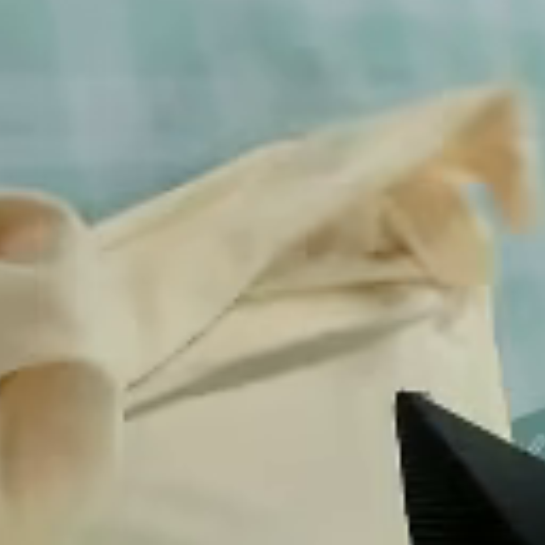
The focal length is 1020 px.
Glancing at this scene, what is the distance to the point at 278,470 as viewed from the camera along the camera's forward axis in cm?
43.6

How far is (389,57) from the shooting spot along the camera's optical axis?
0.53 metres

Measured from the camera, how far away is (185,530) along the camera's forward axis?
39.6 centimetres

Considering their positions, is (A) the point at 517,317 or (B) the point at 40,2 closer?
(B) the point at 40,2

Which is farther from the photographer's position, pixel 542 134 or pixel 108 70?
pixel 542 134

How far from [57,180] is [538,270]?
1.034 ft

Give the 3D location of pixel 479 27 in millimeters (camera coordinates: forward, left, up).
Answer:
(594, -118, 141)

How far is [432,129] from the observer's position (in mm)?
539

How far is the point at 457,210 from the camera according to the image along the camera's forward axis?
54.1 cm

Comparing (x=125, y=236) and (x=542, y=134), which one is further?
(x=542, y=134)

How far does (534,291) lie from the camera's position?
59.0 cm

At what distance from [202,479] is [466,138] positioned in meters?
0.26

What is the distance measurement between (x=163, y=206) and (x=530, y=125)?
287 mm

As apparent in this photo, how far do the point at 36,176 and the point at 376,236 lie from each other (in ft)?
0.62

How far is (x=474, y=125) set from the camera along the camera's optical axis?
565 mm

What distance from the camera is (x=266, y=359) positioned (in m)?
0.44

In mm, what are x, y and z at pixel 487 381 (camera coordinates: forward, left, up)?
(543, -112, -57)

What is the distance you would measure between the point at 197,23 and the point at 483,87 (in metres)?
0.20

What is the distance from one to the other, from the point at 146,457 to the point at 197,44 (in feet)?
0.59

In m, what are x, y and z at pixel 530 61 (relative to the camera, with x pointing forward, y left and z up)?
(0.625, -0.154, 0.127)

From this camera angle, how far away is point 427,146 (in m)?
0.54
